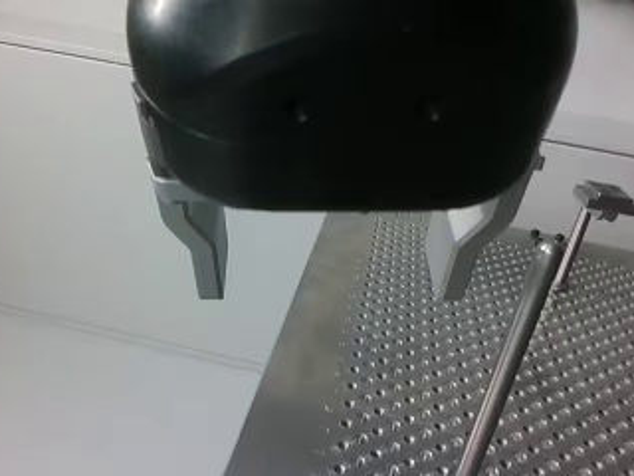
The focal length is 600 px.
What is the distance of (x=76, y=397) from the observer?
1300mm

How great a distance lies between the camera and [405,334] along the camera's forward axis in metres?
0.496

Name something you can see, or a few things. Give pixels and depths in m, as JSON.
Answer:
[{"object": "slim metal upright post", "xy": [510, 356], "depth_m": 0.307}]

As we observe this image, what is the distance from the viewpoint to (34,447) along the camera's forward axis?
115.5cm

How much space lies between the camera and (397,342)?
1.593ft

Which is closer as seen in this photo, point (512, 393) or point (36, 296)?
point (512, 393)

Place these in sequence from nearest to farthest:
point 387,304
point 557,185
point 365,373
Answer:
point 365,373 < point 387,304 < point 557,185

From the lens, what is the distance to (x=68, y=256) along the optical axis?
1434 mm

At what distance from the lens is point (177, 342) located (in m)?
1.490

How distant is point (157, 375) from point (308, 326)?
1042 mm

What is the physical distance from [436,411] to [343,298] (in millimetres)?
150

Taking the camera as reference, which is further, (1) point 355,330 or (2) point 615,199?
(2) point 615,199

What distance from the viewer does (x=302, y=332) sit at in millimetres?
472

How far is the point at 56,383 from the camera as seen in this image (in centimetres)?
132.7

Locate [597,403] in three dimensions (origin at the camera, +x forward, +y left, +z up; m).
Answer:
(0.453, -0.206, -0.122)

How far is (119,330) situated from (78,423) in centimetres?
31.0

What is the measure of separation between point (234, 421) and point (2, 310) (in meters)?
0.703

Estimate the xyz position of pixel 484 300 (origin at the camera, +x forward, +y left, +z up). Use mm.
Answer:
(577, -158, -59)
